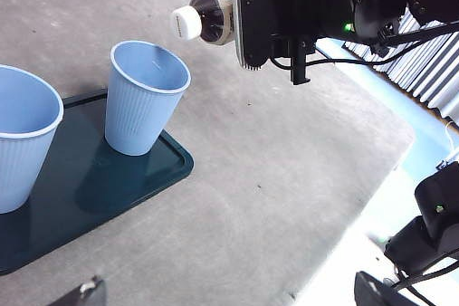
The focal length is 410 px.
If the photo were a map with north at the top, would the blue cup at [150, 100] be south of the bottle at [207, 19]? yes
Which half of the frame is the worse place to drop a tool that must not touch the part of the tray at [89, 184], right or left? left
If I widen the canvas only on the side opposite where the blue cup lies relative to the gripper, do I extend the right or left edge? right
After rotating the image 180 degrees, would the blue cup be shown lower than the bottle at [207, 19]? no
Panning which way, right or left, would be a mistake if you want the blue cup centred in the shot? right
